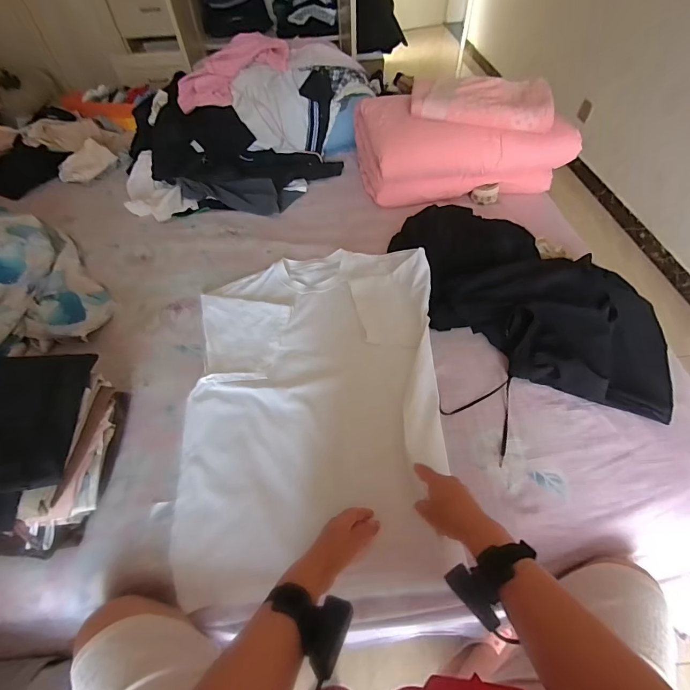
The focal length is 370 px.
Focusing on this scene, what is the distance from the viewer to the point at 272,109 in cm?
124.1

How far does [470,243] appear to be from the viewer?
2.960ft

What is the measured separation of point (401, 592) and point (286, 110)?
4.534ft

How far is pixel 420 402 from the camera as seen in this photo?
68.4 cm

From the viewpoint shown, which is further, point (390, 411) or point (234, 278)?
point (234, 278)

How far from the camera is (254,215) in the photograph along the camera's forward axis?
3.708 ft

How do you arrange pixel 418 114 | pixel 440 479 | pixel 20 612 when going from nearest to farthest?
pixel 440 479 < pixel 20 612 < pixel 418 114

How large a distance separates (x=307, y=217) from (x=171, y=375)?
0.609 meters

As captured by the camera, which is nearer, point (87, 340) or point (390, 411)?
point (390, 411)

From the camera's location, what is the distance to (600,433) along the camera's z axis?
0.677 m

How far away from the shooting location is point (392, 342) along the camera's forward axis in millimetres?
784

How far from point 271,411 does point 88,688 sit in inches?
17.16

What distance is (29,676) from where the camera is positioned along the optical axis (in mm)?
571

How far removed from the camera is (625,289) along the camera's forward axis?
81.1cm

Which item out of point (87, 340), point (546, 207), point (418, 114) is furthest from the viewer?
point (546, 207)

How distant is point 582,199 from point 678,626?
76.53 inches

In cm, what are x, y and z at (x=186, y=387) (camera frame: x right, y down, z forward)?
(-33.3, 8.8, 78.8)

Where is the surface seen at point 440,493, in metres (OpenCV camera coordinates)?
(0.133, 0.208, 0.526)

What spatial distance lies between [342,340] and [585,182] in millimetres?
2029

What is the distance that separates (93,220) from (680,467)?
156.3 centimetres

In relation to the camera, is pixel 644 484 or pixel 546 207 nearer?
pixel 644 484

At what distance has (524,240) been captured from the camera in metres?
0.884

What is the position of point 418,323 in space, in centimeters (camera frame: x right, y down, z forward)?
(15.5, -4.6, 79.4)
